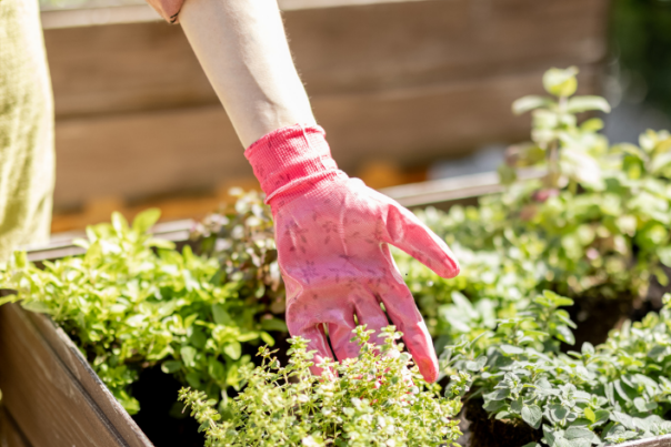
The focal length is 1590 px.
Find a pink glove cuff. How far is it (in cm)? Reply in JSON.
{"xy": [292, 162], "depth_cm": 121.2}
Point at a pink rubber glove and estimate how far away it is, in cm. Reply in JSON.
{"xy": [343, 247], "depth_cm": 123.7}
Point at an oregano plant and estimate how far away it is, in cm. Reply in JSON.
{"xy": [147, 308], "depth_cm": 132.1}
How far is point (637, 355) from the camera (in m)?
1.297
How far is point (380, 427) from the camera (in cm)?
113.6
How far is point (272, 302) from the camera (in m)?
1.372
